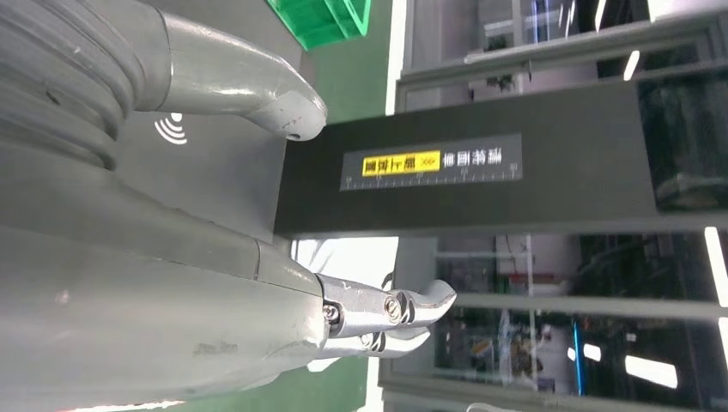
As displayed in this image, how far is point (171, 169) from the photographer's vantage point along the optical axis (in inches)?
11.80

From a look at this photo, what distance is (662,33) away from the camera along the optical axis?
6.612 ft

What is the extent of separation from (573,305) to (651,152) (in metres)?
2.008

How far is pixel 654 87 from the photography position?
0.302 metres

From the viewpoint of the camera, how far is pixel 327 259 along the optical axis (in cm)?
44.7

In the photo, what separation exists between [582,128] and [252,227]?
1.060 ft

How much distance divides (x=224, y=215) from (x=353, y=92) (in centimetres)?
38.5

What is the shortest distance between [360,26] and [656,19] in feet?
7.792

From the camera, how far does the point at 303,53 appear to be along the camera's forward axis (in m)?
0.498

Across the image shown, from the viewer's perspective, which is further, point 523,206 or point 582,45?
point 582,45

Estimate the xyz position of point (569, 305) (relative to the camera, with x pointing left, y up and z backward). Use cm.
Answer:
(-111.5, -52.0, -200.0)

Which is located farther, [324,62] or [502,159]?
[324,62]

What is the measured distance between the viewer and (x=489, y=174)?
1.102ft

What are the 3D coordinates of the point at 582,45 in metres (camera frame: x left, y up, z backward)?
(-1.284, 0.973, -2.161)

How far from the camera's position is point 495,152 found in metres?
0.340

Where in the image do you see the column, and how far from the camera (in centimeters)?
(482, 184), 33.6 centimeters

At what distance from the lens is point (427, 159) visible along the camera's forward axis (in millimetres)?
366

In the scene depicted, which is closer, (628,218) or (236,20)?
(628,218)
